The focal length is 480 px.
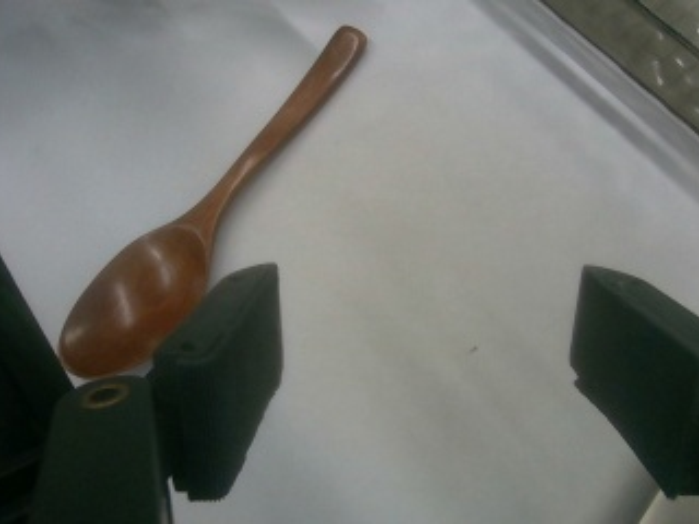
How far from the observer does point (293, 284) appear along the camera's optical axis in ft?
0.633

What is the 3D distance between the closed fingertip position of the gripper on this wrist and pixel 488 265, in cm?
8.5

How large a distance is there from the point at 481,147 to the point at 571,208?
0.149 ft

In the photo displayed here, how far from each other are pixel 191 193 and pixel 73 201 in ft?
0.173

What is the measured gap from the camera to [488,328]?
0.179 meters

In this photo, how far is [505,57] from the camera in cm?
21.3

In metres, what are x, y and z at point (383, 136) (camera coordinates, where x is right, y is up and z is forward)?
(0.015, 0.055, 0.208)

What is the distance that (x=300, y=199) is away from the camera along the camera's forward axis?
20.3cm

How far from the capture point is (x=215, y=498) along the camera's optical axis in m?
0.072

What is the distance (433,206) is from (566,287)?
0.062 m

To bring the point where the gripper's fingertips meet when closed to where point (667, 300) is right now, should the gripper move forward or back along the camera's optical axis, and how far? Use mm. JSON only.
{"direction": "back", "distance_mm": 33}

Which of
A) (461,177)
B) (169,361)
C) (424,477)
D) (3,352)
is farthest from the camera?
(3,352)

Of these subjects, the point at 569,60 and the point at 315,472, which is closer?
the point at 315,472

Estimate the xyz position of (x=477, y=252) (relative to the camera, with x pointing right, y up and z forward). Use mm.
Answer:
(52, 4, 188)

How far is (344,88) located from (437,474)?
0.167 m

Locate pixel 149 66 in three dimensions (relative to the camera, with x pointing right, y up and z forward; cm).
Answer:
(-9.4, 9.3, 23.2)

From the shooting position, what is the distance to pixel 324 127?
212 mm

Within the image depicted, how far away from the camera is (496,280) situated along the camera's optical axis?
184 mm

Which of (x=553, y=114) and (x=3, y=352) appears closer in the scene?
(x=553, y=114)

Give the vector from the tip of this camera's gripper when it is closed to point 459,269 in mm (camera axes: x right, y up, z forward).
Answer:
(27, 6, 76)

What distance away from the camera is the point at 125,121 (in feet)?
0.736

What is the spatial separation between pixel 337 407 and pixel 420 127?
0.402 ft

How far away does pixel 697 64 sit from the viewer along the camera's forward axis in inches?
7.52

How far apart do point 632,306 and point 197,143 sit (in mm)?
191

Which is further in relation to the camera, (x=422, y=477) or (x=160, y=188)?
(x=160, y=188)

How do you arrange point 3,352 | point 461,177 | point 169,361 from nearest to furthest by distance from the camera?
point 169,361 → point 461,177 → point 3,352

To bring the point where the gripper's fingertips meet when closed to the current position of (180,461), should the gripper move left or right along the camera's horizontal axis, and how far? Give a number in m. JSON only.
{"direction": "left", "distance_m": 0.041}
